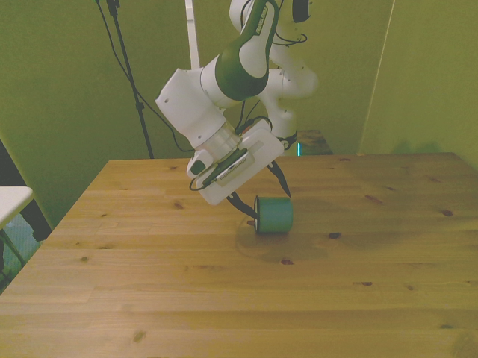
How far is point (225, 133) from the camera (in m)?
0.555
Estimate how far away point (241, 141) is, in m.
0.579
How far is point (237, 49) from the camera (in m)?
0.493
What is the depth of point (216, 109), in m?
0.572
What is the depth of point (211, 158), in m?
0.565
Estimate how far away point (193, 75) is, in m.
0.558
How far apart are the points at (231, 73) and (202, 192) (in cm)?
24.6
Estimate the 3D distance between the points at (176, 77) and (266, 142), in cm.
20.8
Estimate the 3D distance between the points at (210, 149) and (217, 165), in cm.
5.0
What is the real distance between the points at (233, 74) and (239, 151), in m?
0.152
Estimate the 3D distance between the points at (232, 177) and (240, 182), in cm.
1.9
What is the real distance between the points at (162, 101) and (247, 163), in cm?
20.3
